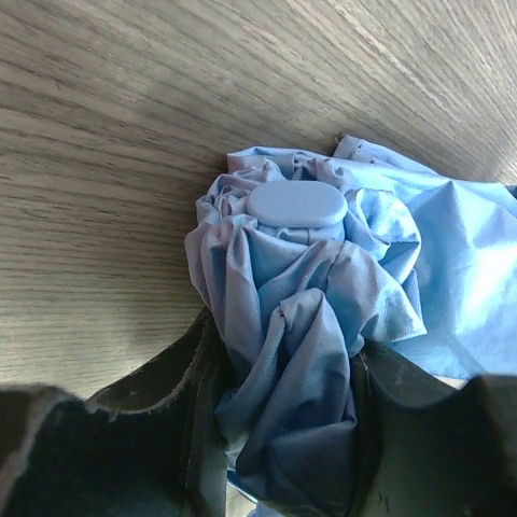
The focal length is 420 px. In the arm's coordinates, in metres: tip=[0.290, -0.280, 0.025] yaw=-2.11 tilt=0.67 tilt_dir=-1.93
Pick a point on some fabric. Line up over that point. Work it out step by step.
Fabric: at (470, 275)
Going straight down, the gripper lands at: (256, 285)
Error right in the picture: about 0.045 m
Error up in the picture: about 0.021 m
Picture right, in the arm's axes = (cos(yaw), sin(yaw)) = (cos(-2.11), sin(-2.11)) = (-0.513, -0.858)
Picture up, in the arm's axes = (-sin(yaw), cos(yaw)) = (0.858, -0.513)
Move = error right * picture right + error up * picture up = 0.045 * (-0.513, -0.858) + 0.021 * (0.858, -0.513) = (-0.005, -0.049) m
Goal = tip + move = (0.290, -0.280) + (-0.005, -0.049) = (0.285, -0.329) m
Distance to move = sqrt((-0.005)^2 + (-0.049)^2) = 0.049 m
Already lined up (within 0.02 m)? 0.049 >= 0.02, so no
